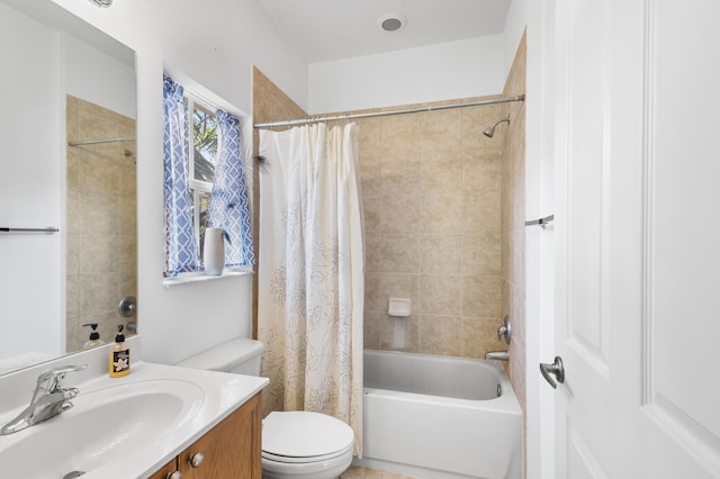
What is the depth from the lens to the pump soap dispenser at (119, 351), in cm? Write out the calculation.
Opposite edges: (119, 324), (119, 377)
Physical size across the view ≈ 17.7 cm
Size in the image = 377 - 324 = 53 px
Focal length ≈ 330 px
Distance = focal length · physical size / size in the image = 330 · 17.7 / 53 = 110.2 cm
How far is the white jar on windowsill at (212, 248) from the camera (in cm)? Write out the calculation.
Opposite edges: (213, 227), (213, 276)
Physical size across the view ≈ 23.6 cm
Size in the image = 276 - 227 = 49 px
Distance = focal length · physical size / size in the image = 330 · 23.6 / 49 = 158.9 cm
